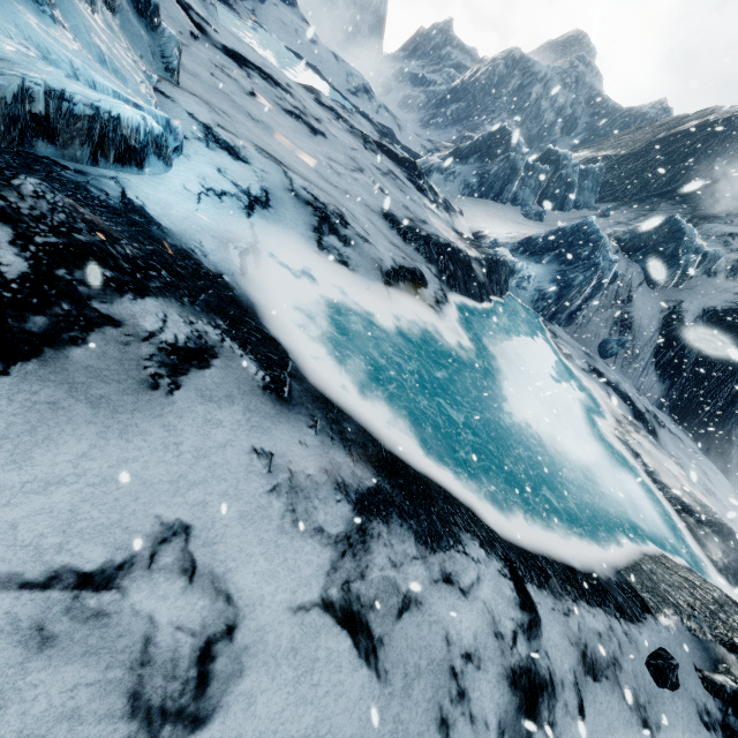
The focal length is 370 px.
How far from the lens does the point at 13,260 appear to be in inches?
108

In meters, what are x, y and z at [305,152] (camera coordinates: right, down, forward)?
(-2.14, -7.23, 12.34)

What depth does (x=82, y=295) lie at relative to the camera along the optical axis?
299 cm

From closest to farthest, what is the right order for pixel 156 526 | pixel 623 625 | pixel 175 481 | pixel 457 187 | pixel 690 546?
pixel 156 526, pixel 175 481, pixel 623 625, pixel 690 546, pixel 457 187

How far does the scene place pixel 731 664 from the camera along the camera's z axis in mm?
6141

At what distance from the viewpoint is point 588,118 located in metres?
73.1

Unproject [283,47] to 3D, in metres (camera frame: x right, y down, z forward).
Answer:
(-8.80, -32.88, 37.78)

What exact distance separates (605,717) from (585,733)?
0.53m

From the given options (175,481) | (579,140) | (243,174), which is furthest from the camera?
(579,140)

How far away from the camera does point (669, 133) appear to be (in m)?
39.2

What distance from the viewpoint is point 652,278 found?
91.2 feet

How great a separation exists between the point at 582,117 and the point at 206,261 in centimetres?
9458

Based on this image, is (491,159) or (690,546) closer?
(690,546)

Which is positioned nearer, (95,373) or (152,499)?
(152,499)

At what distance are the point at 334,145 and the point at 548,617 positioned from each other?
1816 centimetres

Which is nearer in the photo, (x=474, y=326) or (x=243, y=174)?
(x=243, y=174)

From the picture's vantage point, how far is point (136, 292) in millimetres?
3377

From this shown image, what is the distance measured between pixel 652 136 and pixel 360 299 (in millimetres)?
50064

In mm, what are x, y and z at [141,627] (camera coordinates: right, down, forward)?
(-1326, 1507, 2148)

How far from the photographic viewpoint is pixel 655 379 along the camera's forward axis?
25.6 meters

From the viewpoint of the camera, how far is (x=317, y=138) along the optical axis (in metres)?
15.3

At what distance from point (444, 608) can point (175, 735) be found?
7.46 feet

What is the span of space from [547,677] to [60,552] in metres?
4.59
